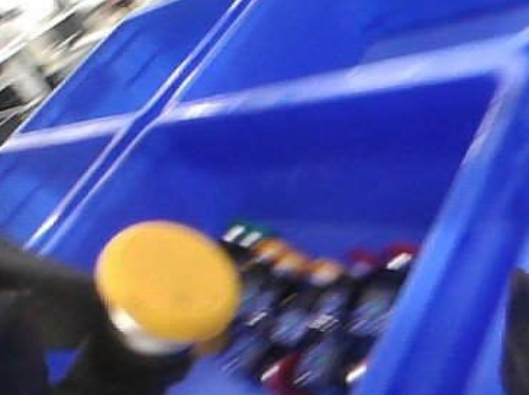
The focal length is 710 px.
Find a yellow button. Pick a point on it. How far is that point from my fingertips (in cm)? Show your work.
Where the fingertips would meet: at (276, 336), depth ~ 11.7 cm
Yellow button: at (161, 272), depth ~ 19.1 cm
Forward = object depth - fingertip depth = 19.1 - 11.7 = 7.4 cm
Right of the fingertips ~ -2.9 cm
Down from the fingertips ~ 0.3 cm
Distance = sqrt(forward**2 + right**2 + down**2) = sqrt(7.4**2 + (-2.9)**2 + 0.3**2) = 8.0 cm
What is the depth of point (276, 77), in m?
0.816
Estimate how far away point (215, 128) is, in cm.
64.5
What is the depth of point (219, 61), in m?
0.768
